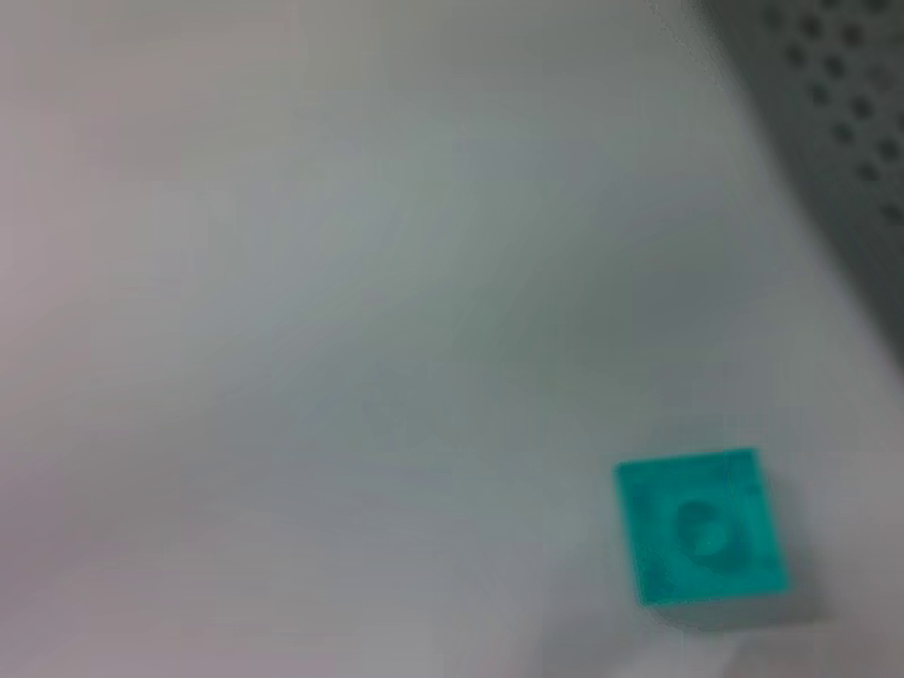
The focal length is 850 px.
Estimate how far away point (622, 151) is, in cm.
23.3
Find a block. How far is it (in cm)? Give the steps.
Position in the image: (695, 512)
Endpoints: (687, 457), (715, 600)
Apparent size = sqrt((715 - 687)^2 + (600 - 457)^2) = 146 px
Actual size: about 3.3 cm
Depth = focal length * actual size / apparent size = 850 * 3.3 / 146 = 19.2 cm
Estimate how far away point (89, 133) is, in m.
0.242
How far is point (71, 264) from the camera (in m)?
0.232
